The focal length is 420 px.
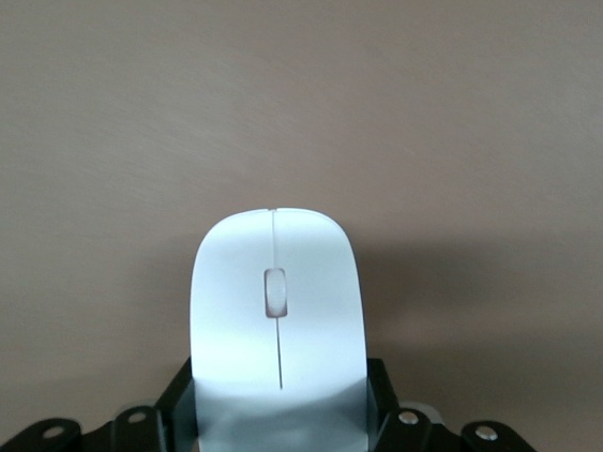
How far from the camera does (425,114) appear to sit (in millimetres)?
185

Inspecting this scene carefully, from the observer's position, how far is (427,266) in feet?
0.619

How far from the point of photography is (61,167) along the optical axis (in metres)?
0.182

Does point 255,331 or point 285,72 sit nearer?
point 255,331

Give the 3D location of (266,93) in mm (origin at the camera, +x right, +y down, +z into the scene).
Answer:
(-16, -58, 183)

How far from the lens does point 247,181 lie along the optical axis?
0.606 feet

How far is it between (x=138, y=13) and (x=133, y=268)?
4.38 inches

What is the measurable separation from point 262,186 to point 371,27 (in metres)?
0.086

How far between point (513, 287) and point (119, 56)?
20.5cm

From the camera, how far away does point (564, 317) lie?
0.629 ft

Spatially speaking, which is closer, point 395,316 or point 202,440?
point 202,440

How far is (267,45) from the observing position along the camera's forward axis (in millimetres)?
181

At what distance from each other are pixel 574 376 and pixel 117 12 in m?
0.267

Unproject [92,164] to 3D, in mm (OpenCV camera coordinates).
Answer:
(-91, -27, 183)

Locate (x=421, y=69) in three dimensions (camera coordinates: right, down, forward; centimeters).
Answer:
(5.4, -7.0, 18.4)

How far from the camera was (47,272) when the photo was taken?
185 millimetres

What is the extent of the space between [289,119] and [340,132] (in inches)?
0.91

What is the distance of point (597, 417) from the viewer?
0.641 ft

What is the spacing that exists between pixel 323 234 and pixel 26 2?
16.3 centimetres

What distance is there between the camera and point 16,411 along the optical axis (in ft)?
0.619

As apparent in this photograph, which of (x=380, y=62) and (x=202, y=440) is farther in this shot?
(x=380, y=62)
